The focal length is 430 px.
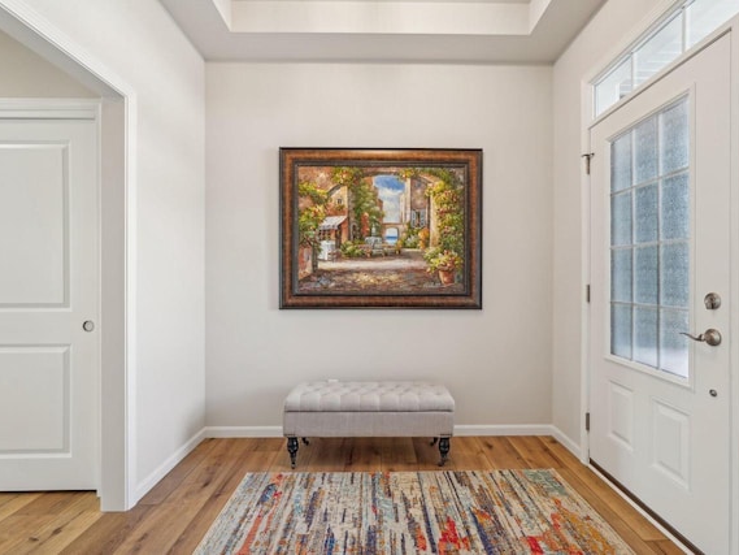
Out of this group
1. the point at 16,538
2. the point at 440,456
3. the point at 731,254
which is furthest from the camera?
the point at 440,456

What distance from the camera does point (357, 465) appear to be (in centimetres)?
284

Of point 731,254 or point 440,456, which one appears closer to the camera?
point 731,254

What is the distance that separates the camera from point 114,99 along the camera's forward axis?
231 cm

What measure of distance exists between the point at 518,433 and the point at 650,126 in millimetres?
2321

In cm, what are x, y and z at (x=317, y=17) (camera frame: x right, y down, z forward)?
(-36, -179, 299)

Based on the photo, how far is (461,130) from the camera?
11.0 feet

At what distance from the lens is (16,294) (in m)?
2.44

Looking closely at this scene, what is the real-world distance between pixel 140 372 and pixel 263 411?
1.13 meters

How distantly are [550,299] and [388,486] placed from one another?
186cm

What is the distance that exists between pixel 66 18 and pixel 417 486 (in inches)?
115

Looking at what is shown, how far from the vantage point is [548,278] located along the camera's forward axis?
3.34 meters

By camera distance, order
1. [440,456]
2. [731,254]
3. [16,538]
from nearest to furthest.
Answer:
[731,254], [16,538], [440,456]

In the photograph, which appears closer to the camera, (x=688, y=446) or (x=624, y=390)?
(x=688, y=446)

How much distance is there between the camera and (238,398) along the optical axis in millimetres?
3375

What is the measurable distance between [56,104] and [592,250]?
328cm

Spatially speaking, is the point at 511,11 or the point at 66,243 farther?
the point at 511,11

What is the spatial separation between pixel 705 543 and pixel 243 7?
399cm

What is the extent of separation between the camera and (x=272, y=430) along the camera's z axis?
336 centimetres

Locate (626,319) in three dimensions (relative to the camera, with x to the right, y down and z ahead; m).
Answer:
(1.47, 0.24, 2.42)

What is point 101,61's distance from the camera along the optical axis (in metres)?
2.13

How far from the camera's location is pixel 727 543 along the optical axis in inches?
67.0

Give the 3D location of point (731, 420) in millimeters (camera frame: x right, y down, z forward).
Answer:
(1451, 572, 1683)
